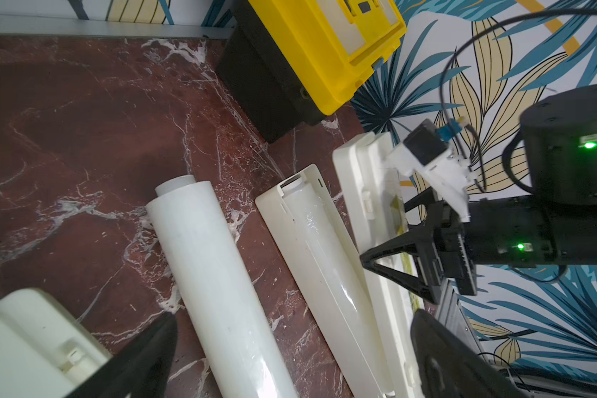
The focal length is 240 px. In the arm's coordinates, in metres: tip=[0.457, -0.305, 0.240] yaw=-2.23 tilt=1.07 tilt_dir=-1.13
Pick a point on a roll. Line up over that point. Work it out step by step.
Roll: at (186, 216)
Going straight down, the gripper lands at: (162, 308)
Error right in the image ≈ -0.008 m (as if seen from straight overhead; perspective puts the point's pixel right of the landing spot)
Error up in the image ≈ 0.076 m
Image right, in the arm's axes = (cos(yaw), sin(yaw)) = (cos(-2.23), sin(-2.23)) = (-0.612, -0.790)
Image up, in the arm's axes = (-sin(yaw), cos(yaw)) = (0.790, -0.612)
Move = error right × image right + error up × image up = -0.008 × (-0.612, -0.790) + 0.076 × (0.790, -0.612) = (0.065, -0.040) m
Goal = tip + move = (0.457, -0.305) + (0.065, -0.040) = (0.522, -0.345) m
Length of the move = √(0.065² + (-0.040)²) = 0.076 m
Lined up before the move (within 0.02 m)? 0.076 ≥ 0.02, so no
